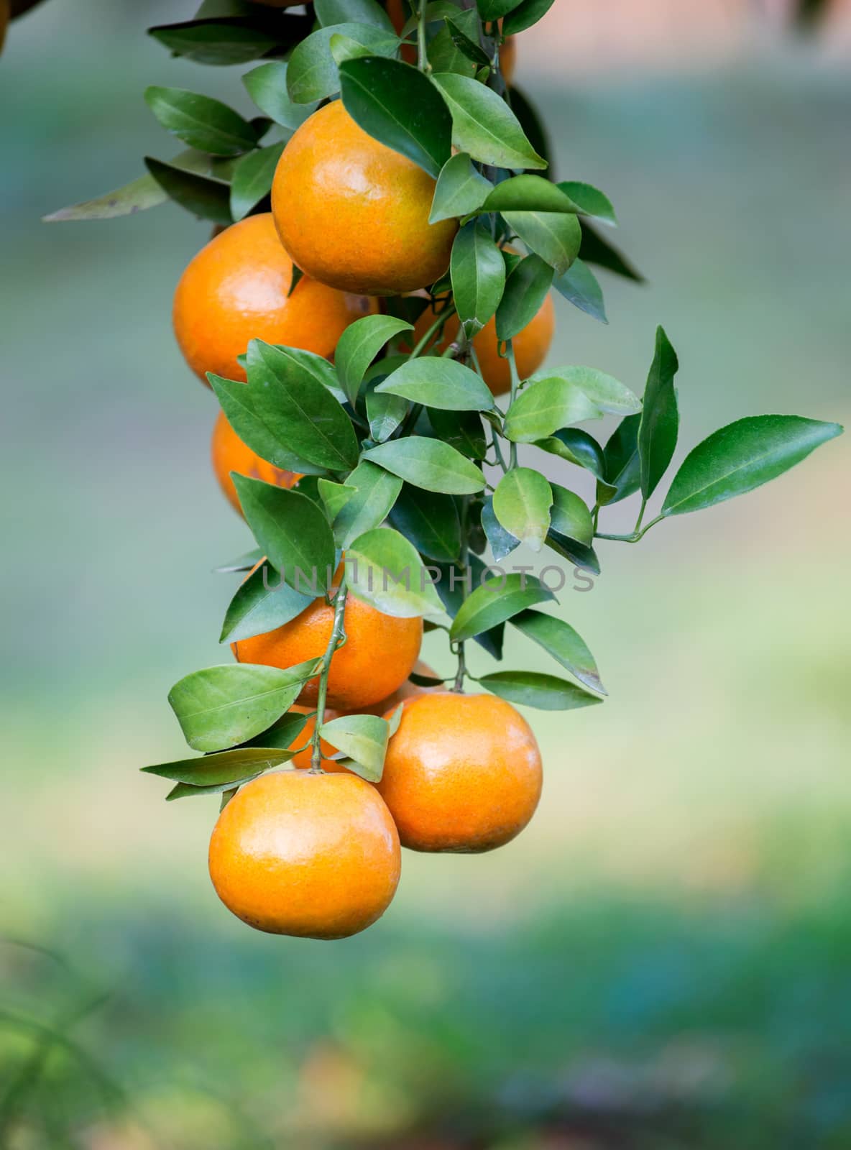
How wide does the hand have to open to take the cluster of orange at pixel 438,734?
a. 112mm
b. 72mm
a
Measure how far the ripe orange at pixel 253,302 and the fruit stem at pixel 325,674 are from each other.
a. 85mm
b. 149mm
b
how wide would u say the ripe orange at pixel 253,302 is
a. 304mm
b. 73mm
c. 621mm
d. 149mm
b
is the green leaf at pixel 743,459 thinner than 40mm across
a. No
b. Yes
b
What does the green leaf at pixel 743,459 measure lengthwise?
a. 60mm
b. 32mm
a
